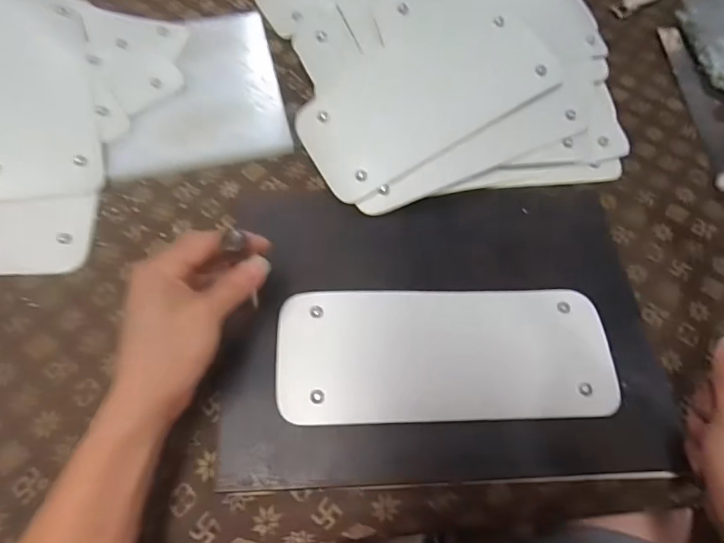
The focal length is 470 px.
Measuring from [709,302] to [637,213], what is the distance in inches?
4.42

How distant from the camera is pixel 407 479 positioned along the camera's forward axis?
383mm

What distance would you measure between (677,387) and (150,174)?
564mm

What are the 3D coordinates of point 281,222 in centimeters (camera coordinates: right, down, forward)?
(-8.6, -5.2, 49.1)

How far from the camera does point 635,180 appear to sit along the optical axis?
1.757ft

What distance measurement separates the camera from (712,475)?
33.7cm

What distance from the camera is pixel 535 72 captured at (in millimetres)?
516

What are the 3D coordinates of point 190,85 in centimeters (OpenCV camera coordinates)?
(-20.5, -22.2, 54.9)

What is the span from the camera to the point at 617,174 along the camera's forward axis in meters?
0.54

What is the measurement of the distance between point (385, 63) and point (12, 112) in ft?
1.30

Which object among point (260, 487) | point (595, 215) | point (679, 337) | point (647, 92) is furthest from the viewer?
point (647, 92)

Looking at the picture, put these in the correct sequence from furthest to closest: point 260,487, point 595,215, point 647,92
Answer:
point 647,92, point 595,215, point 260,487

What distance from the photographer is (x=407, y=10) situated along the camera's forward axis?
523 mm

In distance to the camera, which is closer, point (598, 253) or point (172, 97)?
point (598, 253)

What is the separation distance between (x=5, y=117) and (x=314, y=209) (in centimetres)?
32.9

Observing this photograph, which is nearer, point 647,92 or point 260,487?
point 260,487

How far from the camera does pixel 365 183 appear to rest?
492 mm

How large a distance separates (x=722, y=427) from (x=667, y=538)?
222 mm

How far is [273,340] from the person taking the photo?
1.378 feet

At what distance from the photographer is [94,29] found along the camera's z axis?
557mm

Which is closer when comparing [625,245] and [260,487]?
[260,487]

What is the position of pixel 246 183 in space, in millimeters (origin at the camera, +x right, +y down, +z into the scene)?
(-127, -97, 510)

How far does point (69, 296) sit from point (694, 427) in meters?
0.55
